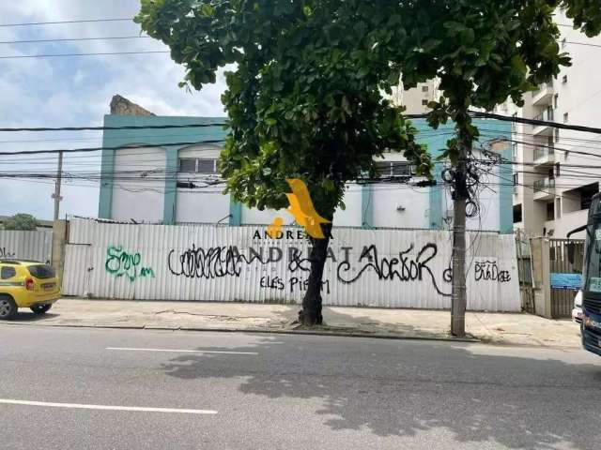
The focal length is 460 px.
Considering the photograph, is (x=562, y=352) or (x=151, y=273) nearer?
(x=562, y=352)

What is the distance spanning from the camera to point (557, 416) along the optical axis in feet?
16.4

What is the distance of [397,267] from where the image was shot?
1546 centimetres

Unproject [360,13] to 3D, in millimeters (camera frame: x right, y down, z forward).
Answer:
(818, -2906, 6332)

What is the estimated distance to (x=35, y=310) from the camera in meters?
12.8

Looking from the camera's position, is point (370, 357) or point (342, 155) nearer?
point (370, 357)

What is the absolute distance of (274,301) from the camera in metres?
15.6

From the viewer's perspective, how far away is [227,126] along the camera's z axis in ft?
28.7

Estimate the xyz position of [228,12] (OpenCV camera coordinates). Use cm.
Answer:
(-106, -313, 679)

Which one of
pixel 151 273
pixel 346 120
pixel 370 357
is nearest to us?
pixel 370 357

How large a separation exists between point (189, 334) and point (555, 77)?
8671 mm

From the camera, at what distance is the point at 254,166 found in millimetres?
10828

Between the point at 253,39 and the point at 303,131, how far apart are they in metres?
1.65

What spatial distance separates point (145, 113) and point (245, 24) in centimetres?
2406

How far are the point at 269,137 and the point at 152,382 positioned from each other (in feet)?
13.6

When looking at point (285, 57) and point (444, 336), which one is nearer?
point (285, 57)

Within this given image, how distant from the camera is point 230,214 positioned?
2377 cm

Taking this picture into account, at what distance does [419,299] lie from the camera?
1538 cm

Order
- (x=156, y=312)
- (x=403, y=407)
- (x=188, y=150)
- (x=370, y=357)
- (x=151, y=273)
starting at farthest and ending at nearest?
(x=188, y=150) → (x=151, y=273) → (x=156, y=312) → (x=370, y=357) → (x=403, y=407)

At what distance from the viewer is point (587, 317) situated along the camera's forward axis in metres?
6.98

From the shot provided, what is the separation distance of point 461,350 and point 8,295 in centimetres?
1100

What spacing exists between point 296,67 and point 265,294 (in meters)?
9.84

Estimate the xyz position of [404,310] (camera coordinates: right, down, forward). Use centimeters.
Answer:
(336, 278, 1495)
